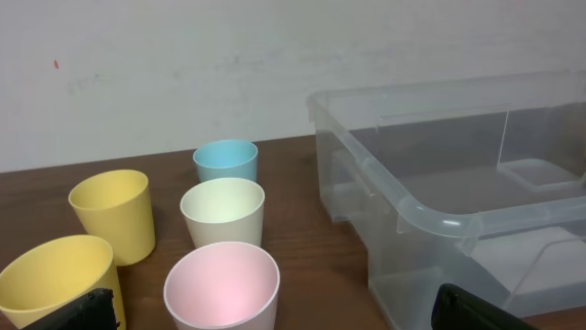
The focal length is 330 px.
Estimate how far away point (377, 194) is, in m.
0.228
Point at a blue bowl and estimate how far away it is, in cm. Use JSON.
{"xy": [227, 157], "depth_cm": 40.8}
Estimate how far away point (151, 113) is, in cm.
55.5
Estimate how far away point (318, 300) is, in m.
0.305
